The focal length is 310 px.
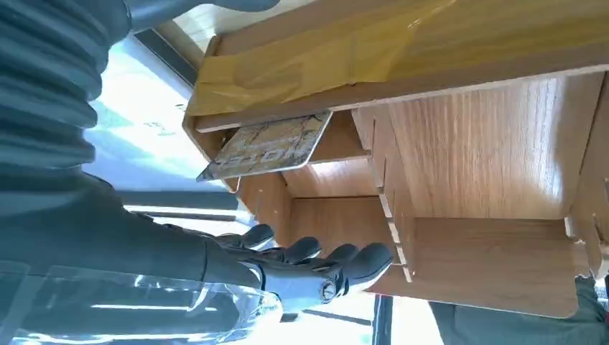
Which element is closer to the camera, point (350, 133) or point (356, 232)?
point (350, 133)

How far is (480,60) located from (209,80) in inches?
5.45

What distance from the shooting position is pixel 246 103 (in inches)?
6.42

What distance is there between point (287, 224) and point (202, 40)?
0.507 ft

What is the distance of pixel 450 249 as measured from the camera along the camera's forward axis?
0.225 meters

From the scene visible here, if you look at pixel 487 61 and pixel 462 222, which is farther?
pixel 462 222

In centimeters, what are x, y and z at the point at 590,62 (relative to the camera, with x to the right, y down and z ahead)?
(8.9, -3.5, 9.6)

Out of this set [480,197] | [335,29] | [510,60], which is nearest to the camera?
[510,60]

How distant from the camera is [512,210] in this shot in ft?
0.690

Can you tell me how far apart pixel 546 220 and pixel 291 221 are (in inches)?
7.25

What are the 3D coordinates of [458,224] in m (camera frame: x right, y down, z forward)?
(0.114, 0.037, 0.229)

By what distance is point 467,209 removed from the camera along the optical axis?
0.726 feet

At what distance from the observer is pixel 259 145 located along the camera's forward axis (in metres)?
0.139

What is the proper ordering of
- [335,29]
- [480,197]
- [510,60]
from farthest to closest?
[480,197] > [335,29] > [510,60]

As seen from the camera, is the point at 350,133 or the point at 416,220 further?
the point at 416,220

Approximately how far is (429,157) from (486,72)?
0.307 feet

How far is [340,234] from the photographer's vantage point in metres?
0.243

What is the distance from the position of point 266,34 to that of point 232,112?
51mm

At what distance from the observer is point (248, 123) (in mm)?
161

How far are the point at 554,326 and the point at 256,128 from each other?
82.0 centimetres

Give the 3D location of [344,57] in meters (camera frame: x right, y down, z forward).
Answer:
(0.018, -0.053, 0.140)

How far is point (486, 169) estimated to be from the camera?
0.192 m

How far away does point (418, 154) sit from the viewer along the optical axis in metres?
0.199
